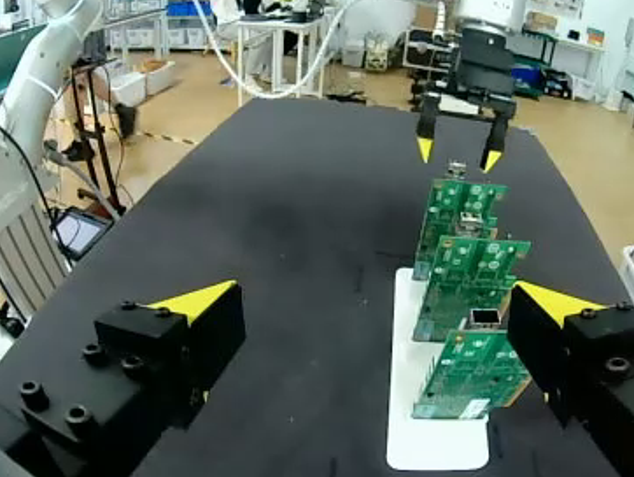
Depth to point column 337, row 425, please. 276 mm.
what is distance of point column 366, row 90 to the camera 3241 mm.
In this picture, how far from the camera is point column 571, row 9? 3015 mm.
